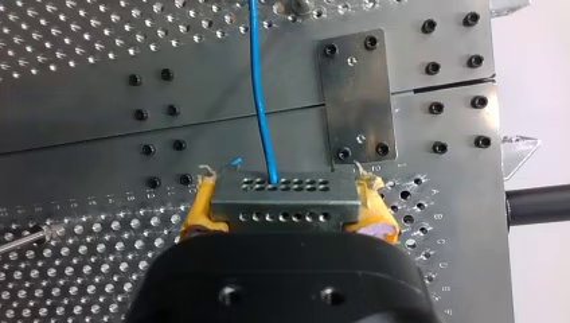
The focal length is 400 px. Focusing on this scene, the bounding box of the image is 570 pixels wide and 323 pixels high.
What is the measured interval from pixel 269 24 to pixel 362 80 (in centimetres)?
8.8

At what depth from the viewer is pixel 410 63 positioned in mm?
308

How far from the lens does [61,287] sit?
39.9 cm

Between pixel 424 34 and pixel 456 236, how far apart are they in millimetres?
158

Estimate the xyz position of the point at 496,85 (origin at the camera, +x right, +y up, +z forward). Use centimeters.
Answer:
(15.7, 5.9, 29.7)

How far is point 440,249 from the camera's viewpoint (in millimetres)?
324

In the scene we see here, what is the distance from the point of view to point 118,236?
37.8 cm

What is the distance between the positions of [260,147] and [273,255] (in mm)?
259

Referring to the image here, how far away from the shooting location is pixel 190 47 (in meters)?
0.338

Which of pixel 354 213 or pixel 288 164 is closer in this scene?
pixel 354 213

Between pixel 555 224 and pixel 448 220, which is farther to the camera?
pixel 555 224

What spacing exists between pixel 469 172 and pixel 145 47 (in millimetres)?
284

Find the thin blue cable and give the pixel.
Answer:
(261,101)

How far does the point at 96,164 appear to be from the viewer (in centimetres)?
37.2

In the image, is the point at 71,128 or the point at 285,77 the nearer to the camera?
the point at 285,77

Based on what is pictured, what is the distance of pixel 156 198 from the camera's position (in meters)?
0.365

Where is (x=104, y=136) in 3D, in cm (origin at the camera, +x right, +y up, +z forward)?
(-16.3, 2.7, 36.6)

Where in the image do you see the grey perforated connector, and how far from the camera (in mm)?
(282, 189), 121 mm

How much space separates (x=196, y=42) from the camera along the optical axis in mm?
337
